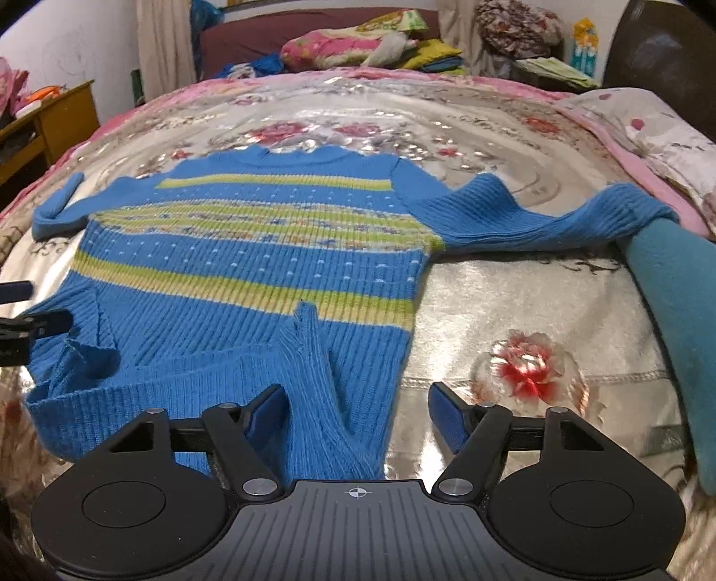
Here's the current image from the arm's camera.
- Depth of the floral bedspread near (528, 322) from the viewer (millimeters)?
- 208 mm
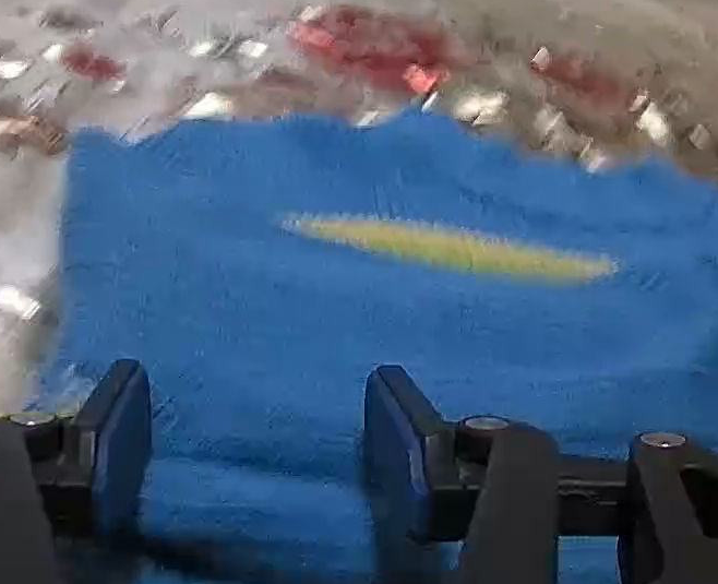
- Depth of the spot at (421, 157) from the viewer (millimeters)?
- 299 mm
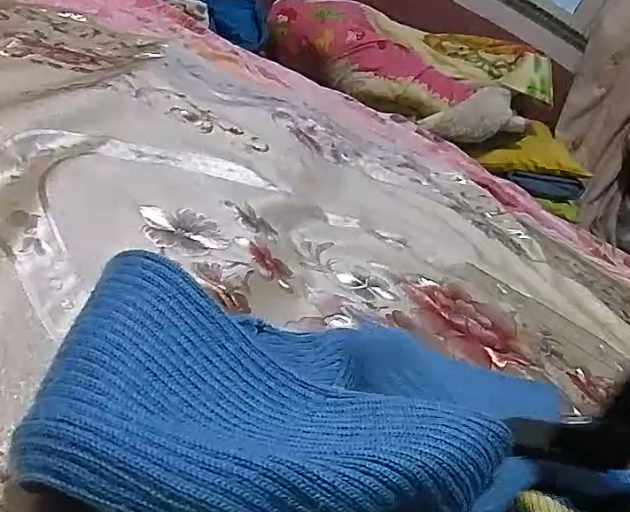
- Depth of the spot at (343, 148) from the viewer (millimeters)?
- 696 mm
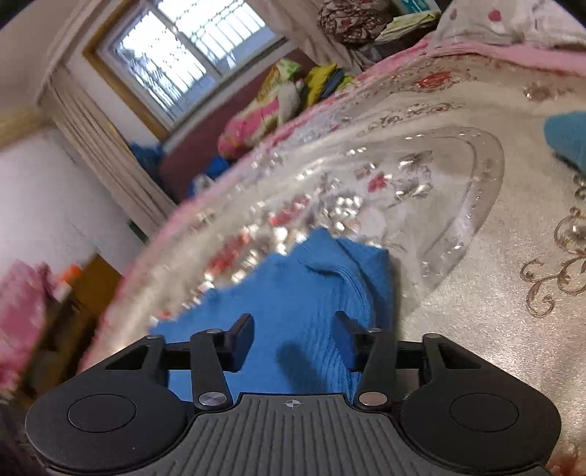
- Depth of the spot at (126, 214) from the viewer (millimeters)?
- 2252 mm
